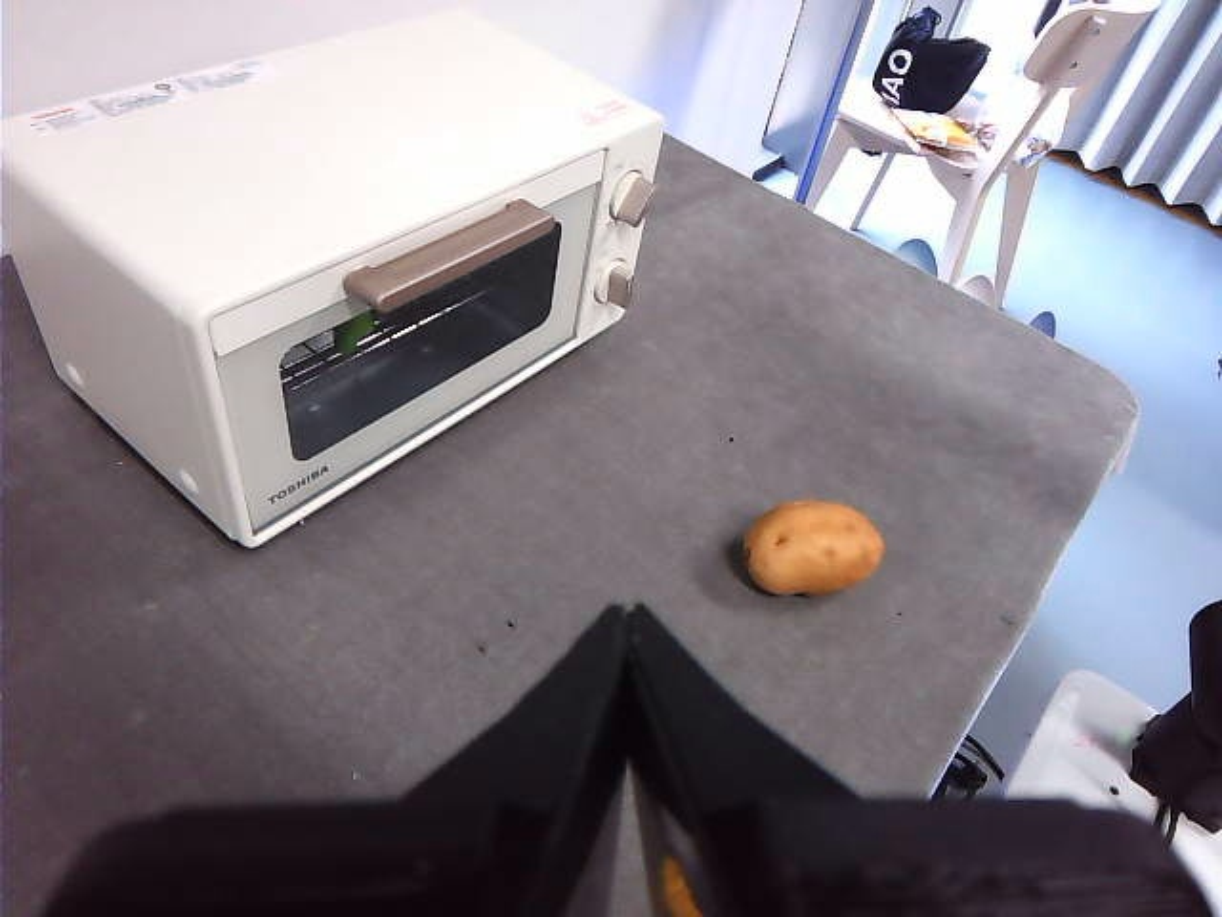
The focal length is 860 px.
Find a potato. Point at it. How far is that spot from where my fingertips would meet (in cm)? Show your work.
Where the fingertips would meet: pixel (632, 667), depth ≈ 12.3 cm
Potato: pixel (808, 545), depth ≈ 55.9 cm
Forward = object depth − fingertip depth = 55.9 − 12.3 = 43.6 cm
Right of the fingertips ≈ 11.7 cm
Down from the fingertips ≈ 2.6 cm
Straight-line distance = √(forward² + right² + down²) = √(43.6² + 11.7² + 2.6²) = 45.2 cm
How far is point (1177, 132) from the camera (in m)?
2.801
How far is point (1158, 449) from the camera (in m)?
2.031
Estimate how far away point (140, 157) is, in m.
0.461
